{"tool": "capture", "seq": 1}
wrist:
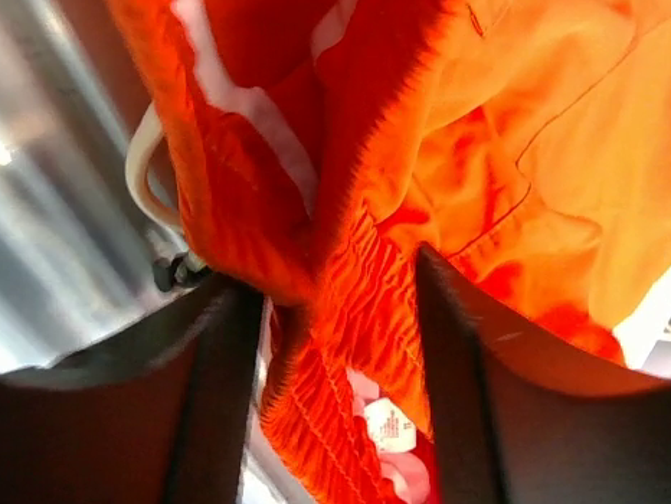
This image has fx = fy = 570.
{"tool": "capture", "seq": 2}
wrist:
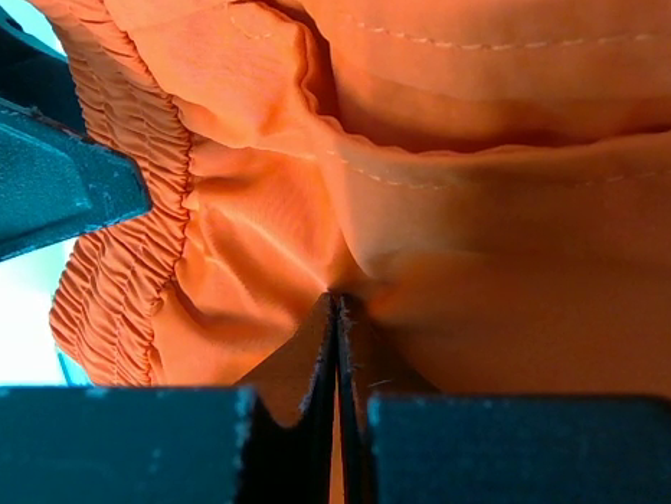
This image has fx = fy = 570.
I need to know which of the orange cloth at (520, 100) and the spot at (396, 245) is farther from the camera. The spot at (396, 245)
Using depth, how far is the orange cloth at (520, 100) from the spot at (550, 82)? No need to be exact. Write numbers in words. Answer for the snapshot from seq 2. Six millimetres
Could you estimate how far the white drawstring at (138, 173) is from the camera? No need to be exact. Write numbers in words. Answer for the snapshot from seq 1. One hundred thirty-one millimetres
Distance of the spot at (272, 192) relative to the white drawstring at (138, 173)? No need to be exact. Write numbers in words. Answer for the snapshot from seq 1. Thirty-seven millimetres
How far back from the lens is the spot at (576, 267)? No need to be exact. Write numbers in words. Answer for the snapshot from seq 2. One hundred five millimetres
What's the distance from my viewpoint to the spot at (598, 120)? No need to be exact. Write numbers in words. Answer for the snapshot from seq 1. Two hundred sixty-five millimetres
